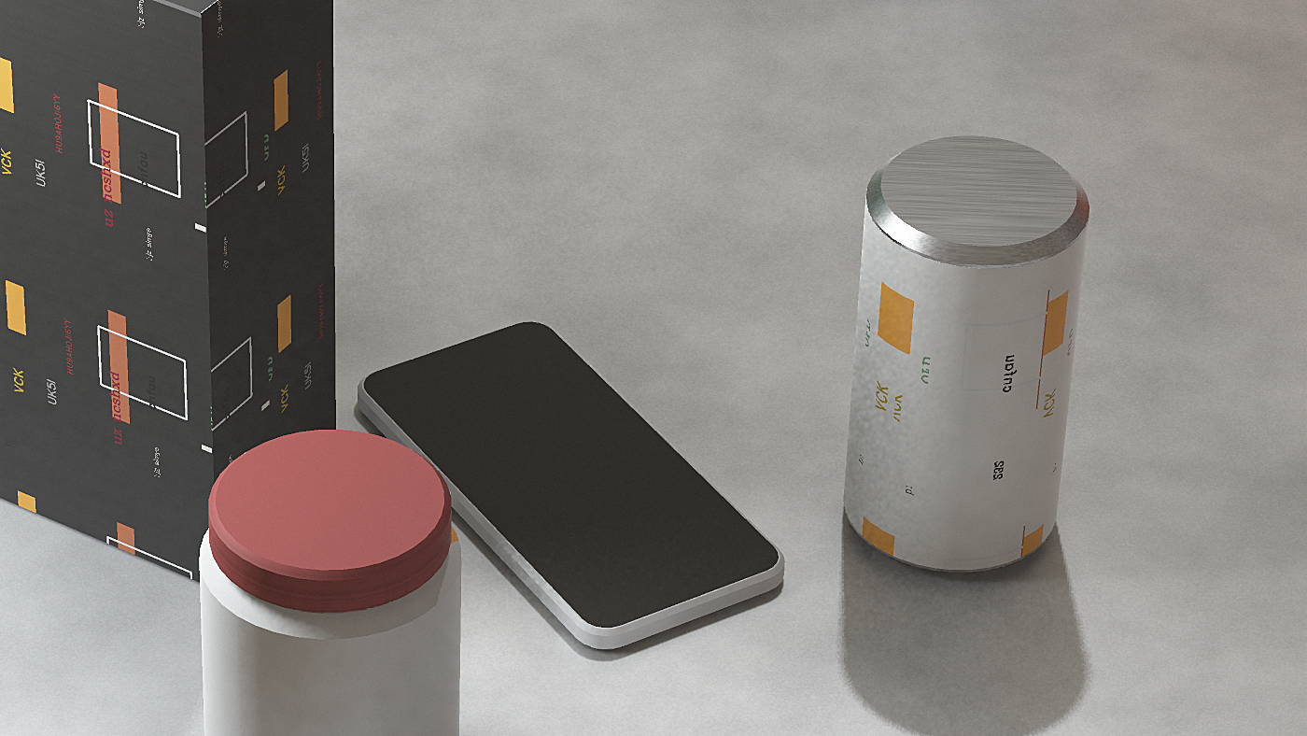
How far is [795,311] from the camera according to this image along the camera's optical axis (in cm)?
154.2

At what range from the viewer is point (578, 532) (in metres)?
1.430

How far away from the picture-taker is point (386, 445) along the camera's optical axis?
4.274ft

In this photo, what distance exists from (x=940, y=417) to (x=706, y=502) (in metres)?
0.089

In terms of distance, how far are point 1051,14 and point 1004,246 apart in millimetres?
349

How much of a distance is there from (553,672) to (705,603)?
0.053 metres

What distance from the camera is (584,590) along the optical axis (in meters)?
1.408

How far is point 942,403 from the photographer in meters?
1.391

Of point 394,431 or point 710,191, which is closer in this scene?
point 394,431

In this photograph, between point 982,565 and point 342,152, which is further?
point 342,152

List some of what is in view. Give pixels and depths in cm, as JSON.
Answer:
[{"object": "can", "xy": [963, 353], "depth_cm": 137.9}]

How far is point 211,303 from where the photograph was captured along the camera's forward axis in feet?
4.437

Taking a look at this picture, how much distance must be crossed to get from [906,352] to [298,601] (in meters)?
0.221

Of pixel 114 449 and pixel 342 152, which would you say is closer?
pixel 114 449

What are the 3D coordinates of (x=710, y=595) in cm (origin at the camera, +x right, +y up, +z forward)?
(1.7, -6.8, 140.9)

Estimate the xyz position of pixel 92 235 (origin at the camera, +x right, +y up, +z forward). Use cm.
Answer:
(-16.3, 3.8, 136.3)

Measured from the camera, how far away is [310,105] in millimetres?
1364

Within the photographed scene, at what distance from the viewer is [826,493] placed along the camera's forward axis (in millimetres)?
1464
